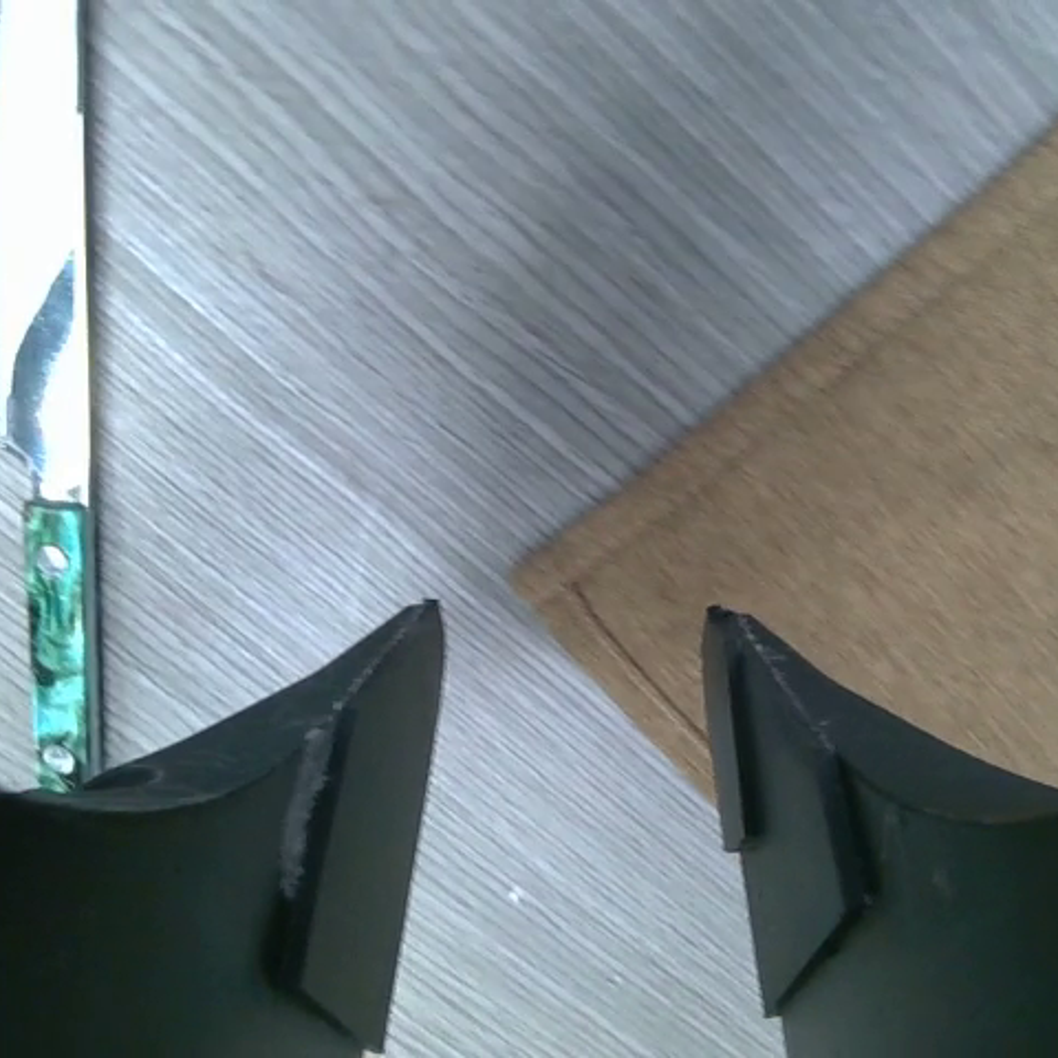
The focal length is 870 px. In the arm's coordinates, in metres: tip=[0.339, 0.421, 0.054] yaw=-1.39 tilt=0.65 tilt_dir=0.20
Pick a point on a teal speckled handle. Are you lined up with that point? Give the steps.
Teal speckled handle: pixel (56, 527)
Where the gripper would land if lowered vertically: (581, 578)
Error right in the image ~ -0.108 m
Error up in the image ~ 0.012 m
Image right, in the arm's axes = (cos(yaw), sin(yaw)) = (cos(-1.39), sin(-1.39)) = (0.180, -0.984)
Image up, in the arm's axes = (-sin(yaw), cos(yaw)) = (0.984, 0.180)
Move = error right * image right + error up * image up = -0.108 * (0.180, -0.984) + 0.012 * (0.984, 0.180) = (-0.008, 0.108) m
Target = tip + move = (0.339, 0.421) + (-0.008, 0.108) = (0.331, 0.529) m
Distance to move = sqrt((-0.008)**2 + 0.108**2) = 0.108 m
Lined up (within 0.02 m)? 0.108 >= 0.02, so no
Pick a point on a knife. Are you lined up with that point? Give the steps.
Knife: pixel (38, 82)
Where the gripper would land if lowered vertically: (581, 578)
Error right in the image ~ -0.101 m
Error up in the image ~ 0.095 m
Image right, in the arm's axes = (cos(yaw), sin(yaw)) = (cos(-1.39), sin(-1.39)) = (0.180, -0.984)
Image up, in the arm's axes = (-sin(yaw), cos(yaw)) = (0.984, 0.180)
Move = error right * image right + error up * image up = -0.101 * (0.180, -0.984) + 0.095 * (0.984, 0.180) = (0.075, 0.116) m
Target = tip + move = (0.339, 0.421) + (0.075, 0.116) = (0.414, 0.537) m
Distance to move = sqrt(0.075**2 + 0.116**2) = 0.138 m
Lined up (within 0.02 m)? 0.138 >= 0.02, so no
